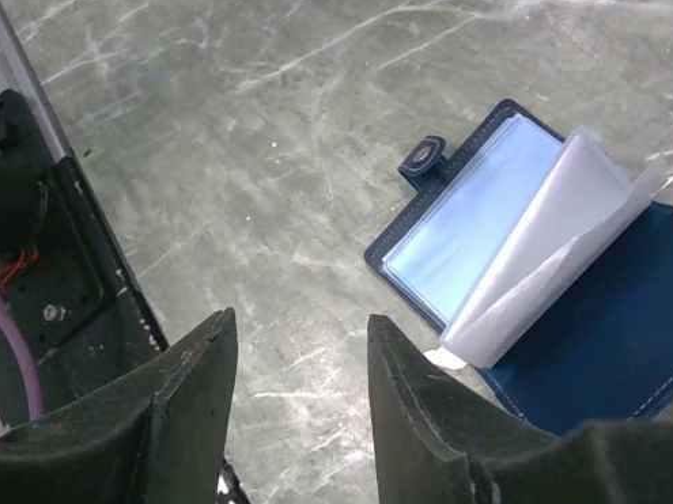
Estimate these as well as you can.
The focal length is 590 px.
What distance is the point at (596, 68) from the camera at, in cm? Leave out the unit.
27.5

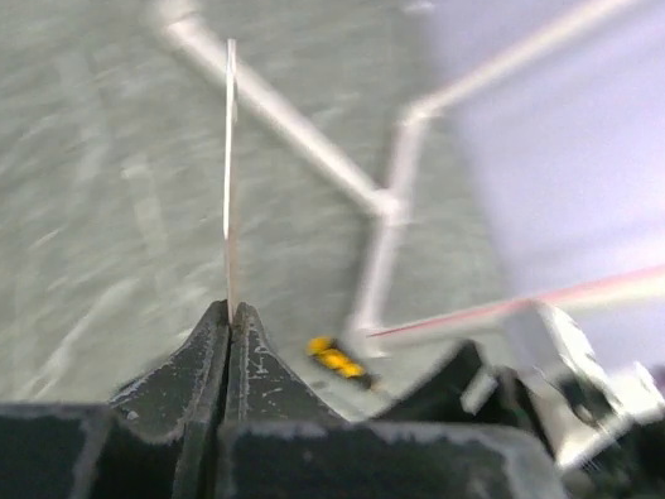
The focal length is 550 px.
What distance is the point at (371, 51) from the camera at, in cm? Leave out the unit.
89.9

